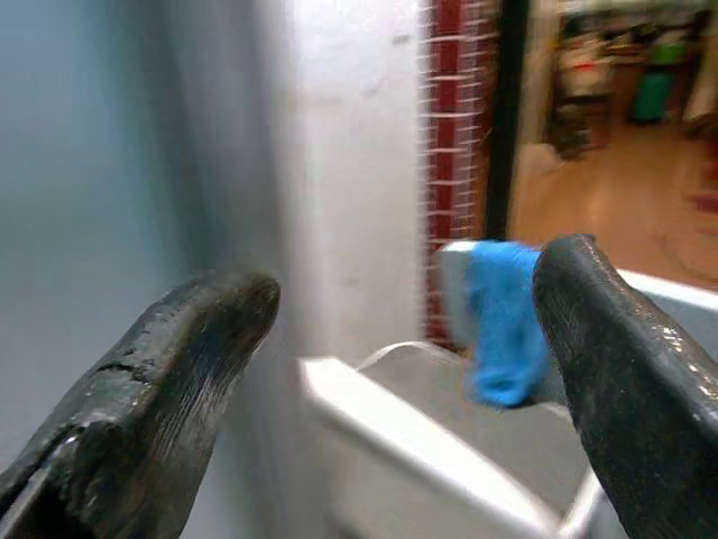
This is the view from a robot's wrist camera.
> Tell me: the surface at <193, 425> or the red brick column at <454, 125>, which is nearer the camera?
the surface at <193, 425>
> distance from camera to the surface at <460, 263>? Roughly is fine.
0.66 meters
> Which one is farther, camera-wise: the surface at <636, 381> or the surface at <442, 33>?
the surface at <442, 33>
